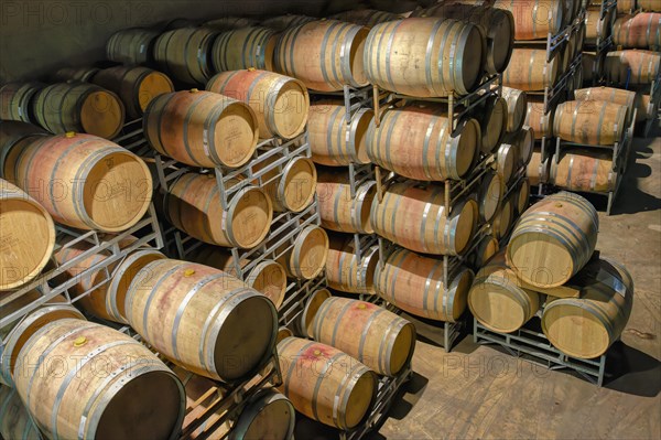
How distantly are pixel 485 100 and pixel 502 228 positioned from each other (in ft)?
7.03

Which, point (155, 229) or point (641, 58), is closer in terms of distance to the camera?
point (155, 229)

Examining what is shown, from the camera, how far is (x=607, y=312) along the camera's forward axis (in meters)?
5.48

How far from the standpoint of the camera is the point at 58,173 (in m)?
4.01

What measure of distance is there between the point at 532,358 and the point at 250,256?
352 centimetres

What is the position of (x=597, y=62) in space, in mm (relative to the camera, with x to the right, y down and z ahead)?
(5742, -3386, 11539)

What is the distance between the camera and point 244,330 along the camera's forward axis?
3.96 metres

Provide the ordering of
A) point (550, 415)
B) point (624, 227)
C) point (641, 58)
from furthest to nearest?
point (641, 58) → point (624, 227) → point (550, 415)

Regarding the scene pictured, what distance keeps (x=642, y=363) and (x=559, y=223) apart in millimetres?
2119

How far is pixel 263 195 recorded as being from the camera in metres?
5.43

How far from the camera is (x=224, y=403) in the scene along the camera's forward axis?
13.8ft

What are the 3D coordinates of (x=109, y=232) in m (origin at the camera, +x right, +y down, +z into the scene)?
(-1.72, 0.09, 4.18)

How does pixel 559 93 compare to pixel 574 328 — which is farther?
pixel 559 93

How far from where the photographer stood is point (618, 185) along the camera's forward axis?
977 centimetres

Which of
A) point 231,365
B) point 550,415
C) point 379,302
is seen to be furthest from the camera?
point 379,302

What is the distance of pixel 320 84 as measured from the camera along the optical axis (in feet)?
19.9

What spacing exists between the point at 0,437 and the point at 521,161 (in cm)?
719

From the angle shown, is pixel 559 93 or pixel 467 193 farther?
pixel 559 93

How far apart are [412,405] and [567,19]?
664 centimetres

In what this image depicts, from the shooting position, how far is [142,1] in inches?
273

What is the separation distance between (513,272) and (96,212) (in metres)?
4.28

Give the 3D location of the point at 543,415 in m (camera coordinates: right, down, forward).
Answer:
(2.23, 2.04, 5.61)

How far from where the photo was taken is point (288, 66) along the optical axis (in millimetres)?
6105
